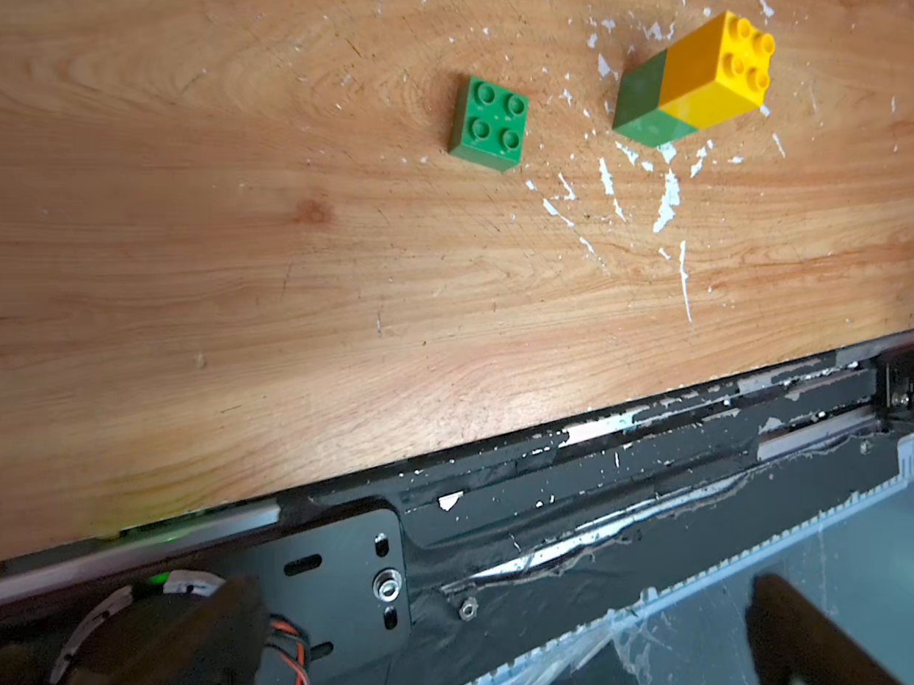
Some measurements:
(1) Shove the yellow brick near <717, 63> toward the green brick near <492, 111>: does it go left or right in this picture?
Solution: Left
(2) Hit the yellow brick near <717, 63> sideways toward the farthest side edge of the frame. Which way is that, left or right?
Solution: Left
